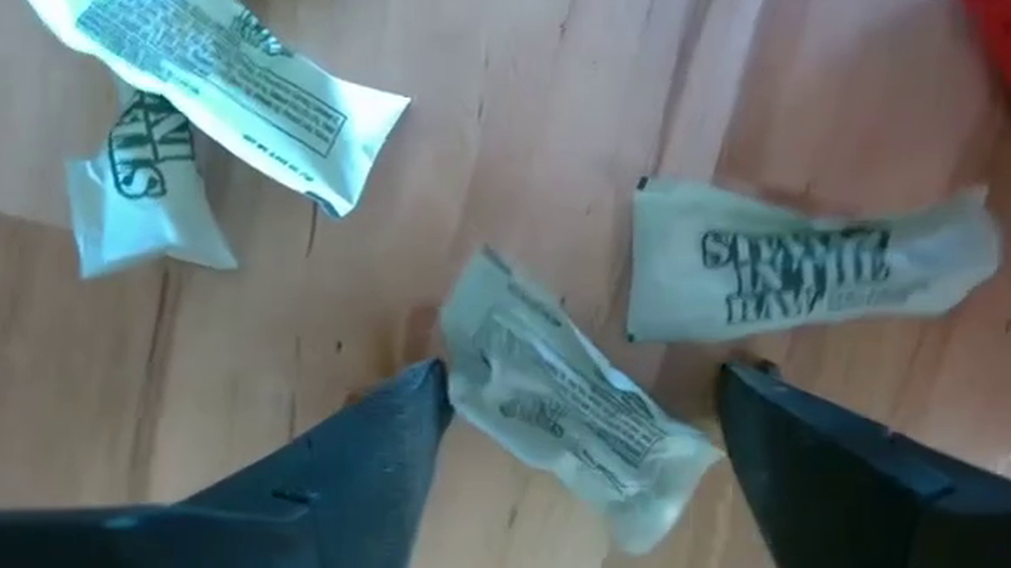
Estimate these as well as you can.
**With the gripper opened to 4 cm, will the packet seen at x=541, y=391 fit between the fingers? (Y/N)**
Y

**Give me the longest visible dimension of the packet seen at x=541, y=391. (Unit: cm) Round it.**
6

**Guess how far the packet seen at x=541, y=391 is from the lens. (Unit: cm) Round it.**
10

